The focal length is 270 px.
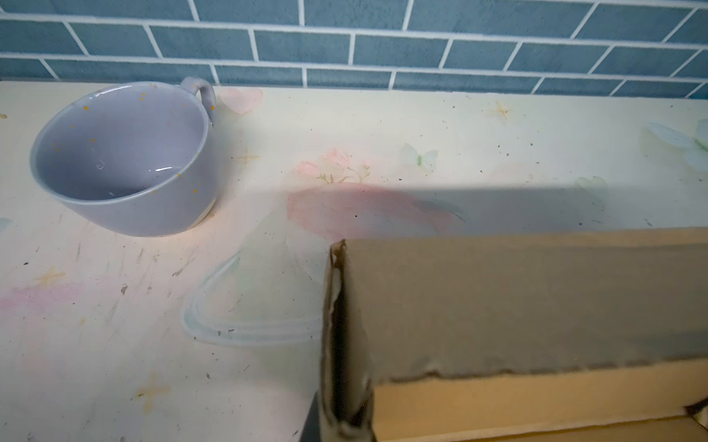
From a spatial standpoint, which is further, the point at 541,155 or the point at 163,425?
the point at 541,155

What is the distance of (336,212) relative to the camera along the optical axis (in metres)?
0.269

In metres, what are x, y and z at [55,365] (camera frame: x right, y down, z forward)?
(-0.215, 0.097, 0.170)

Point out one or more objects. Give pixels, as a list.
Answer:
- box (520, 299)

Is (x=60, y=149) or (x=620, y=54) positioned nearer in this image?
(x=60, y=149)

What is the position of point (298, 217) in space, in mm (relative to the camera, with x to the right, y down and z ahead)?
(-55, -2, 259)

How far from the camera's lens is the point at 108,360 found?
0.177m

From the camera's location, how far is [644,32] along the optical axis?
0.392 m

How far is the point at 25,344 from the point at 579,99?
2.202ft

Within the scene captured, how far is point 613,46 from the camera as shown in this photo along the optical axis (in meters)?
0.405

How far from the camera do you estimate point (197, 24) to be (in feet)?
1.058

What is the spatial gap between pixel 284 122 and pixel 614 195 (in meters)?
0.394

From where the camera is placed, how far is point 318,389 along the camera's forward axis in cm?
7.9

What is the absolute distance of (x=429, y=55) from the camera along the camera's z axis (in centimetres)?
38.0

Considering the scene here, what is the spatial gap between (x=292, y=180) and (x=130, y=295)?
0.560 feet

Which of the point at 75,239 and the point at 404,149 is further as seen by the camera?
the point at 404,149

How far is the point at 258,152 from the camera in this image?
29.6cm

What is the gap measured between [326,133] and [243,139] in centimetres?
9.7
